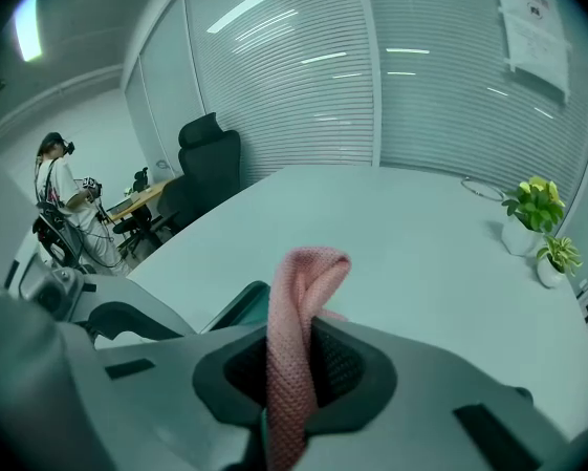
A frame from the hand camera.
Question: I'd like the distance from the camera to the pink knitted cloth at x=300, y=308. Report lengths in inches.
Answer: 3.6 inches.

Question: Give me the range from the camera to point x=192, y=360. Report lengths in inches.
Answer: 1.6 inches.

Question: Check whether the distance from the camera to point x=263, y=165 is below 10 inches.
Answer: Nope.

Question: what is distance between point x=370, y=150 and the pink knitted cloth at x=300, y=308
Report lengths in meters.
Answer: 0.703 meters.

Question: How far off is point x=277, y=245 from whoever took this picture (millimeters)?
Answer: 291 millimeters.

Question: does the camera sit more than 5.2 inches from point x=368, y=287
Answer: Yep.

